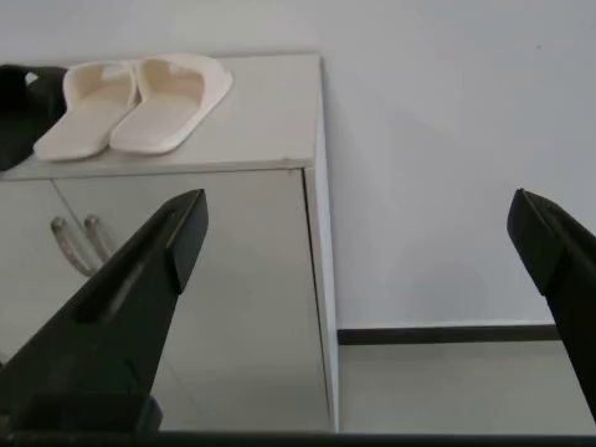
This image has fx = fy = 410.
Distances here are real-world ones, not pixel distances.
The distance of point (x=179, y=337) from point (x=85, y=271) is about 16.7 cm.
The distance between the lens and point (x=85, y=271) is 46.7 cm.
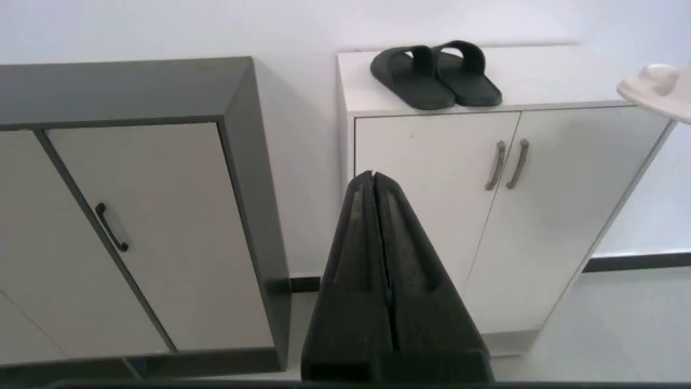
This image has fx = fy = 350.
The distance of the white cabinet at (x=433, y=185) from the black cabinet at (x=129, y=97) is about 41.4 cm.
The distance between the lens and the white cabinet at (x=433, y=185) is 48.7 cm.
